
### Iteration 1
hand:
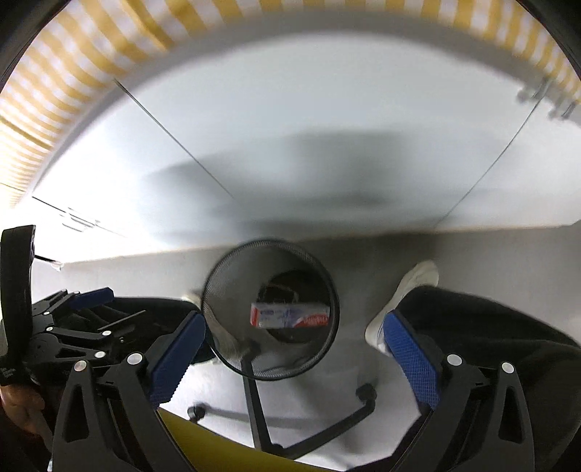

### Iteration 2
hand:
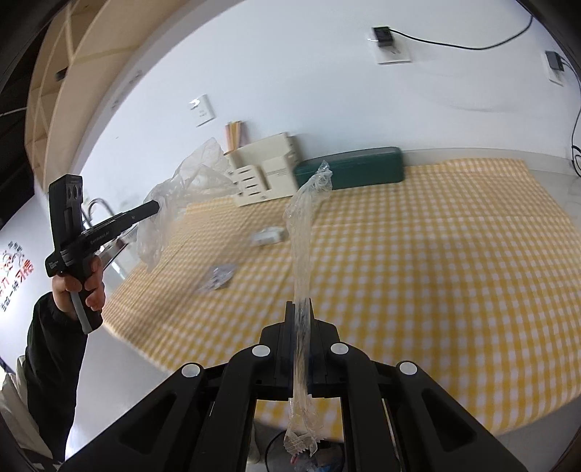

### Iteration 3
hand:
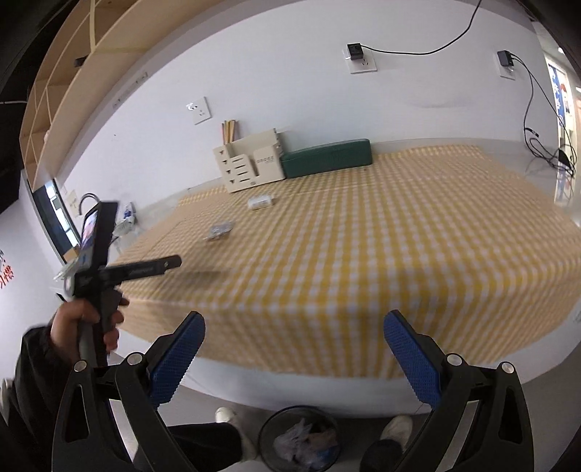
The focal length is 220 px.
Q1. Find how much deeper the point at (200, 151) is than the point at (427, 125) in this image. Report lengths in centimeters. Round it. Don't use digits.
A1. twenty-two centimetres

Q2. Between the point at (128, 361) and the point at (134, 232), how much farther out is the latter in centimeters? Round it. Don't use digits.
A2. ninety-four centimetres

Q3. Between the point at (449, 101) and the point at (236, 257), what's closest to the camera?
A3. the point at (236, 257)

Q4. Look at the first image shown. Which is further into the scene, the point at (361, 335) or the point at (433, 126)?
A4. the point at (361, 335)

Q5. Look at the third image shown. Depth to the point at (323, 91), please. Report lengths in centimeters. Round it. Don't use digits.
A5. fifty-seven centimetres

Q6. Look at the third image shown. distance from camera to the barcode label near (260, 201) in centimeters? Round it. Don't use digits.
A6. fifty centimetres

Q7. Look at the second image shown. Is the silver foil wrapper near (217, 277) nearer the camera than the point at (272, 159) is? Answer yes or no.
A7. yes

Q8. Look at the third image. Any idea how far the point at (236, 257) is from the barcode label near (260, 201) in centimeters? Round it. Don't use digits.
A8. nineteen centimetres

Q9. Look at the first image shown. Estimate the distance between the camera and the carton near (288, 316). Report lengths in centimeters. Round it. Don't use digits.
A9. fifty centimetres

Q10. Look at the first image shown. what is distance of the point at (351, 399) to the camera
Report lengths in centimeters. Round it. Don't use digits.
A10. fifty centimetres

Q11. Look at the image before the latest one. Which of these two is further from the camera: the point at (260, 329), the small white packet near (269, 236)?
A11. the small white packet near (269, 236)

